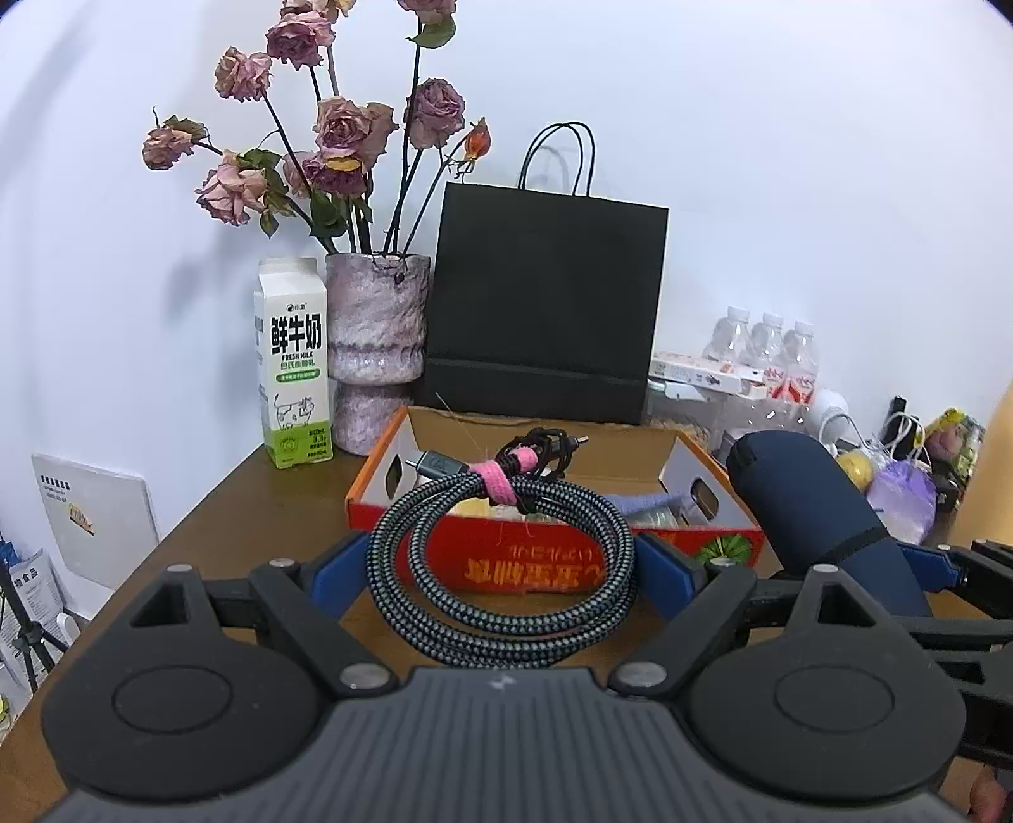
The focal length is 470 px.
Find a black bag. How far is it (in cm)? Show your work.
Pixel: (543, 301)
Endpoints: (435, 269), (657, 299)
Size in the image = √((657 − 435)² + (299 − 269)²) = 224 px
Actual size ≈ 24.4 cm
Distance from the camera = focal length × actual size / size in the image = 470 × 24.4 / 224 = 51.2 cm
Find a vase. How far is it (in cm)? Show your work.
Pixel: (378, 295)
Endpoints: (378, 254), (378, 385)
Size in the image = 385 − 254 = 131 px
Actual size ≈ 14.2 cm
Distance from the camera = focal length × actual size / size in the image = 470 × 14.2 / 131 = 50.9 cm
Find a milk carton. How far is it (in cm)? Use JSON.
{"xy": [290, 298], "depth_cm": 44.6}
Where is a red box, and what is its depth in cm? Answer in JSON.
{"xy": [497, 552], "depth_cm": 32.4}
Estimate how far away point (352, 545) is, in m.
0.131
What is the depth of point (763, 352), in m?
0.602
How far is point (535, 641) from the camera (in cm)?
11.1
